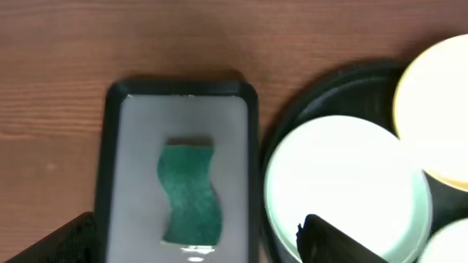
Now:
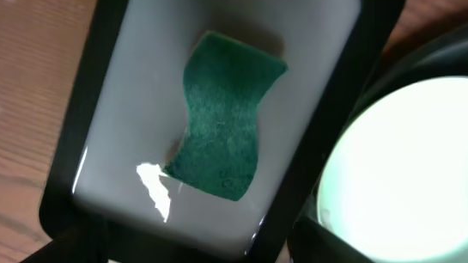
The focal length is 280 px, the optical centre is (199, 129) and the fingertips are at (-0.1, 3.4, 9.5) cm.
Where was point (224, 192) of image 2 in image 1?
[205, 240]
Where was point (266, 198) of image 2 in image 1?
[243, 243]
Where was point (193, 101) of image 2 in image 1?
[168, 188]
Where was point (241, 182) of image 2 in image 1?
[215, 231]
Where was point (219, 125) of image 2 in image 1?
[186, 197]
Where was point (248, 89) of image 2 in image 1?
[197, 169]
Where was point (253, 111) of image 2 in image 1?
[206, 181]
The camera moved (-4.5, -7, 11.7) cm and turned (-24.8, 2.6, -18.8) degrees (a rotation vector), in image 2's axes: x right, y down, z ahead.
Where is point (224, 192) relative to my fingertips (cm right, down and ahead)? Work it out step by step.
Match in image 1: (205, 240)
Lens distortion: small
Without the rotation = (205, 240) rotated by (24.8, -2.6, 18.8) degrees = (178, 110)
Parallax in y = 110 - 192 = -82 px
Pixels from centre = 110 - 129 = -19 px
Depth = (focal length * move down - pixels from centre * move ahead) / parallax = (280 * (-7) - (-19) * 11.7) / (-82) = (-1960 - (-222.3)) / (-82) = -1737.7 / (-82) = 21.2 cm
Right of the camera = (x - centre x) * depth / focal length = (224 - 199) * 21.2 / 280 = 1.9 cm
Down from the camera = (y - centre y) * depth / focal length = (192 - 129) * 21.2 / 280 = 4.8 cm
Offset = (right, down, depth) - fingertips = (1.9, 4.8, 21.2) - (-0.1, 3.4, 9.5) = (2.0, 1.4, 11.7) cm
Between the fingers? no
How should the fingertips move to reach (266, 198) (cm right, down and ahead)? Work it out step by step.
Match in image 1: (243, 243)
Lens distortion: small
Without the rotation = (243, 243) rotated by (24.8, -2.6, 18.8) degrees = (210, 123)
Parallax in y = 123 - 198 = -75 px
Pixels from centre = 123 - 129 = -6 px
Depth = (focal length * move down - pixels from centre * move ahead) / parallax = (280 * (-7) - (-6) * 11.7) / (-75) = (-1960 - (-70.2)) / (-75) = -1889.8 / (-75) = 25.2 cm
Right of the camera = (x - centre x) * depth / focal length = (266 - 199) * 25.2 / 280 = 6.0 cm
Down from the camera = (y - centre y) * depth / focal length = (198 - 129) * 25.2 / 280 = 6.2 cm
Offset = (right, down, depth) - fingertips = (6.0, 6.2, 25.2) - (-0.1, 3.4, 9.5) = (6.1, 2.8, 15.7) cm
Between the fingers? no
